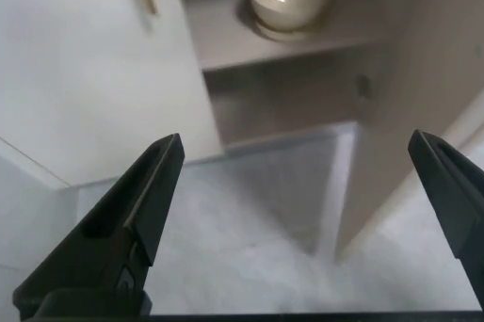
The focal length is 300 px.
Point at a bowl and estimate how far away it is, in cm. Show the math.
Location: (289, 3)
Endpoints: (253, 7), (324, 7)
Span in pixels = 324 - 253 = 71 px
Real span ≈ 13.8 cm
Distance = focal length * real span / span in pixels = 300 * 13.8 / 71 = 58.3 cm
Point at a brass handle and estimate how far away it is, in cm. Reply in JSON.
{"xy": [147, 2], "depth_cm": 40.4}
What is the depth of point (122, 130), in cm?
65.5
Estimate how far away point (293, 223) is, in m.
0.849
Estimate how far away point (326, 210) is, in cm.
86.8
